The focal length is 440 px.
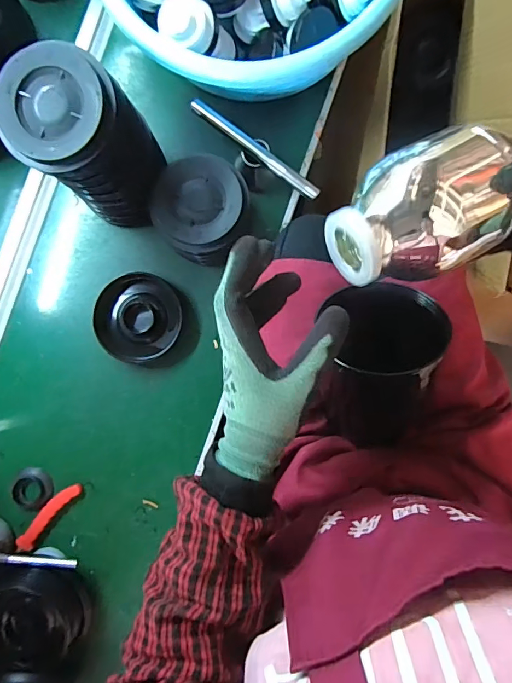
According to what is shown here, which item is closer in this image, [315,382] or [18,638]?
[315,382]

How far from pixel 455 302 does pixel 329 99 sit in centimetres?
34.5

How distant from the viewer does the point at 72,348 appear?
0.614 m

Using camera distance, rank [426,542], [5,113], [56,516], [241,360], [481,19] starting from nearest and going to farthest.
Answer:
[426,542] → [241,360] → [5,113] → [481,19] → [56,516]

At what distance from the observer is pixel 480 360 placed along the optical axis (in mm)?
531

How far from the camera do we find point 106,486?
61.0 centimetres

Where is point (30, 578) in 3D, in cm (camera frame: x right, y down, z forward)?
(-30.1, 31.5, 58.0)

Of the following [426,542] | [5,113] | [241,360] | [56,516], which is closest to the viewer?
[426,542]

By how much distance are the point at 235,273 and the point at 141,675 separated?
11.75 inches

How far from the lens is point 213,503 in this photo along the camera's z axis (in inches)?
12.46

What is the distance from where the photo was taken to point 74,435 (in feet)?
2.003

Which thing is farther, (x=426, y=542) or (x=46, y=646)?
(x=46, y=646)

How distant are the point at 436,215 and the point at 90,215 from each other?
493 mm

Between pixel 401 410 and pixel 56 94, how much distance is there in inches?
19.07

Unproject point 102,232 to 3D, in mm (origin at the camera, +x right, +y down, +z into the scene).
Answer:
(-223, -157, 630)

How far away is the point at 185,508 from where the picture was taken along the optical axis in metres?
0.334

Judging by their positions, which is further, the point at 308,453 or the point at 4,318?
the point at 4,318

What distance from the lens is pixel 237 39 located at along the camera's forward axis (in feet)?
1.959

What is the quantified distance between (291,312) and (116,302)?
0.823 ft

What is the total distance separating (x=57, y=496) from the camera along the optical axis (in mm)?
606

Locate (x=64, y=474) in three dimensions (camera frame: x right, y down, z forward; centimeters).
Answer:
(-27.2, 18.9, 61.9)

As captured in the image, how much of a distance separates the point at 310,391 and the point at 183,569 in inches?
6.52

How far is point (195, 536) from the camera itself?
0.329 m
